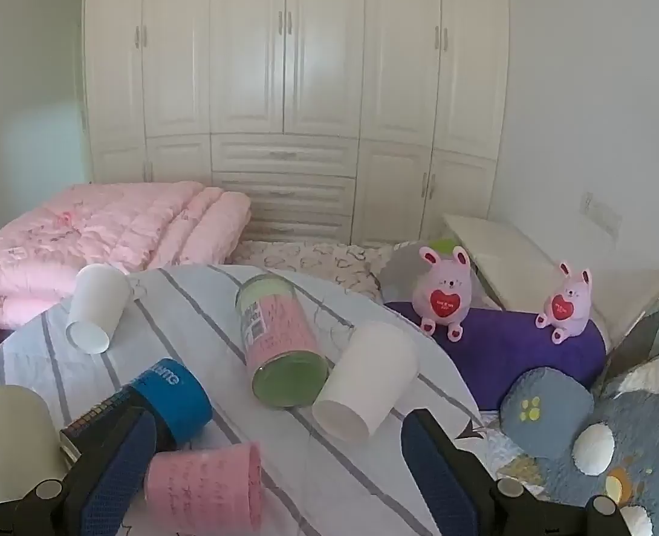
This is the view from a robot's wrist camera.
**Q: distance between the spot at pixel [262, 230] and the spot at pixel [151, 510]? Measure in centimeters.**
198.9 centimeters

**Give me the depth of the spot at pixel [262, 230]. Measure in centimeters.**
210.5 centimeters

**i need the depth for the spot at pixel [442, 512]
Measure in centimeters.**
7.7 centimeters

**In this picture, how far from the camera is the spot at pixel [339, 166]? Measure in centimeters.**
195.8 centimeters

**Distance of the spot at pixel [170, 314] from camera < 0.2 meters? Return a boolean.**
False

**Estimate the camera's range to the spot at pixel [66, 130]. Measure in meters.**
2.378 meters

